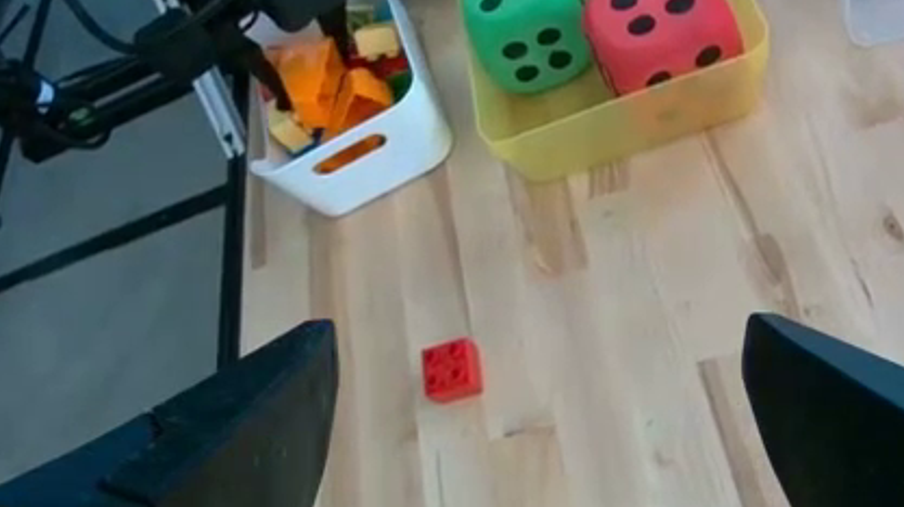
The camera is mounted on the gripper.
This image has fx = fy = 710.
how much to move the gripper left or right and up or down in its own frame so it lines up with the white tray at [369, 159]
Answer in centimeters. Go 9.8 cm left and 7.0 cm down.
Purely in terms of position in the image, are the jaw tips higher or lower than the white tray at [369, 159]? In the image, the jaw tips appear lower than the white tray at [369, 159].
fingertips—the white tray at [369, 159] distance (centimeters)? Estimated at 41.7 cm.
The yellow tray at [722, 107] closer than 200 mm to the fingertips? nope
